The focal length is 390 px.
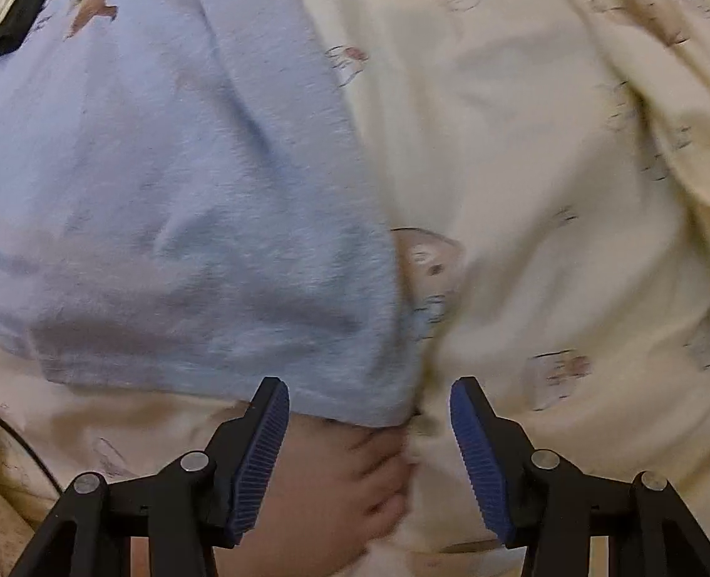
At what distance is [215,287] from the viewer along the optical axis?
132mm

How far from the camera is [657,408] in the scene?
0.323 ft

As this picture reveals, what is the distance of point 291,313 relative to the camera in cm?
13.0

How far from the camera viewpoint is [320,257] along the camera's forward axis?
12.6cm

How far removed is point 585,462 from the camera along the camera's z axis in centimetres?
10.3

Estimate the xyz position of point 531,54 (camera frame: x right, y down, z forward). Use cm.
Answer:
(6.9, -9.3, 12.2)

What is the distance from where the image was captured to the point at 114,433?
13.7cm

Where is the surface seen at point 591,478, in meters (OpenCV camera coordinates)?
(0.052, 0.042, 0.066)

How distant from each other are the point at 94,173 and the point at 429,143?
0.149 metres

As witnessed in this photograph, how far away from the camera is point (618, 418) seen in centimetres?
10.2

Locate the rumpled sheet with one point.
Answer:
(709, 179)

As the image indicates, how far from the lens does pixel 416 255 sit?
0.126 metres

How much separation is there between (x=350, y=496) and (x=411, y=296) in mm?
75

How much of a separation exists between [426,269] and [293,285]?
44mm

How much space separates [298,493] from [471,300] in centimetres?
9.1
